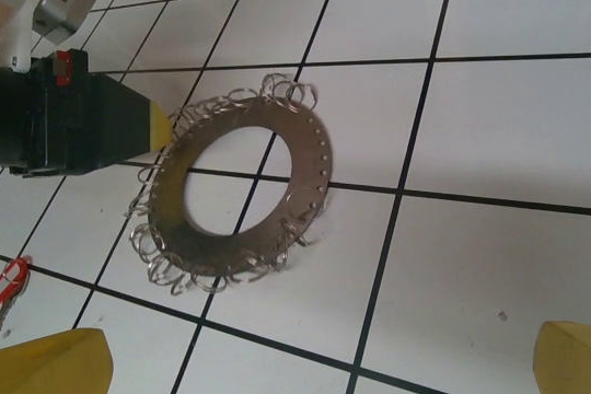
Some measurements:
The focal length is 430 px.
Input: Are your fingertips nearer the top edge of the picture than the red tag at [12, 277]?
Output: No.
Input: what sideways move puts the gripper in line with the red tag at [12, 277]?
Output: Left 23.9 cm.
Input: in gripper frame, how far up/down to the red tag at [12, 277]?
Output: Down 14.2 cm.
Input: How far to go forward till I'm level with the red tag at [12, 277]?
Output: About 20.4 cm.
